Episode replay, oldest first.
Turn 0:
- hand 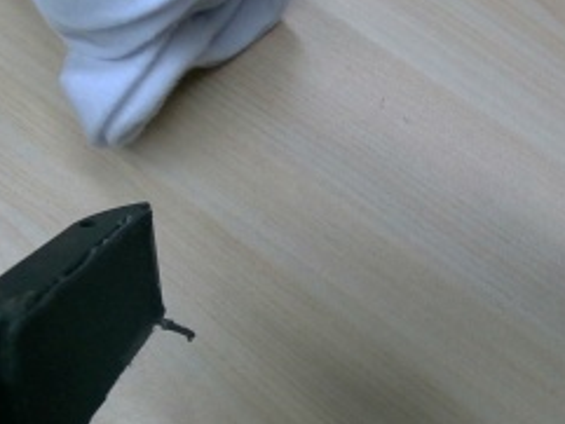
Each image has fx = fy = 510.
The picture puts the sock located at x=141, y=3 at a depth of 5 in.
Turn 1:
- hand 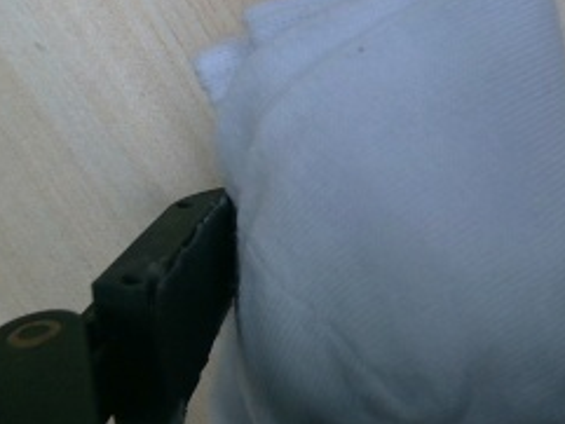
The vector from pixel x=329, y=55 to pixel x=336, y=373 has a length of 2 in.
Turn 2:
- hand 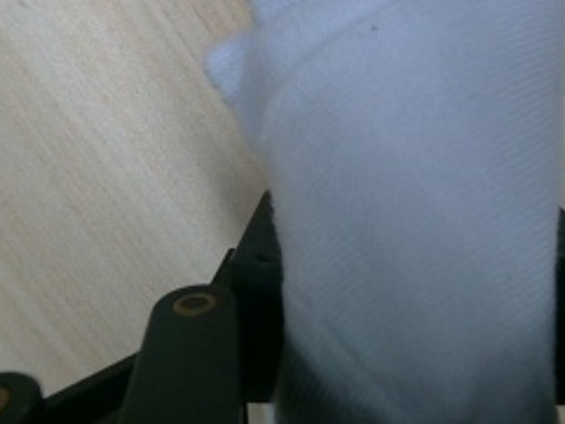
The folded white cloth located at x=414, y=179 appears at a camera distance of 3 in.
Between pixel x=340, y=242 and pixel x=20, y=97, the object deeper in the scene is pixel x=20, y=97.
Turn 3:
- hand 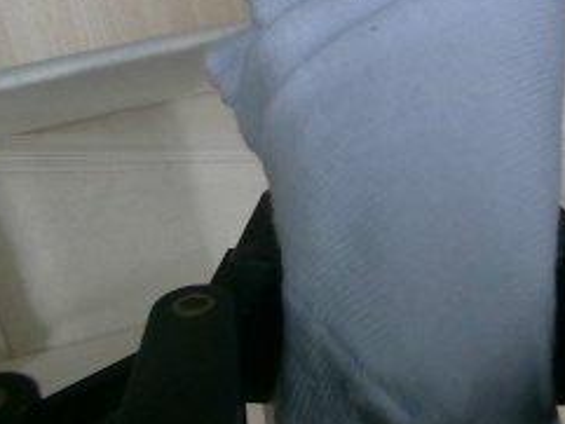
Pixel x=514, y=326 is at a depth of 3 in.
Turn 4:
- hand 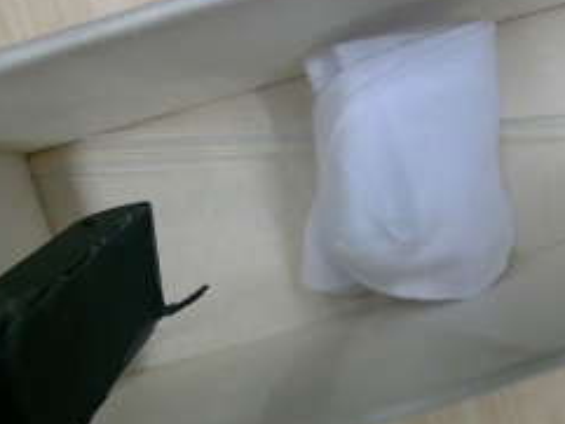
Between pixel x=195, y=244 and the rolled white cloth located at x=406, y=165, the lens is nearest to the rolled white cloth located at x=406, y=165.
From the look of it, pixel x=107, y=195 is 8 in from the camera.
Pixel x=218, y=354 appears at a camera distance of 8 in.
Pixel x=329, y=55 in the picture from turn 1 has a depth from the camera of 3 in.
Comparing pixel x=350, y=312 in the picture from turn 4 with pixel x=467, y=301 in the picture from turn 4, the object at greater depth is pixel x=350, y=312 in the picture from turn 4.
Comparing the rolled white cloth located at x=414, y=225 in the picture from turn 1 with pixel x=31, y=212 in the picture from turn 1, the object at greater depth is pixel x=31, y=212 in the picture from turn 1.
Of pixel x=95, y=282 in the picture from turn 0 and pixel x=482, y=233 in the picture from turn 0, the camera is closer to pixel x=95, y=282 in the picture from turn 0.
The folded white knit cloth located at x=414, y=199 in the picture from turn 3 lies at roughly 3 in from the camera.
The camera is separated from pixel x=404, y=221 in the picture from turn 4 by 6 in.
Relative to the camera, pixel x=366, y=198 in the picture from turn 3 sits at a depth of 3 in.
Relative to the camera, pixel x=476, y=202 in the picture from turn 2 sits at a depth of 3 in.
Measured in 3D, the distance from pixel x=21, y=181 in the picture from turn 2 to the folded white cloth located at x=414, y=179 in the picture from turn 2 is 4 in.
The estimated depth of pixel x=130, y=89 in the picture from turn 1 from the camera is 4 in.
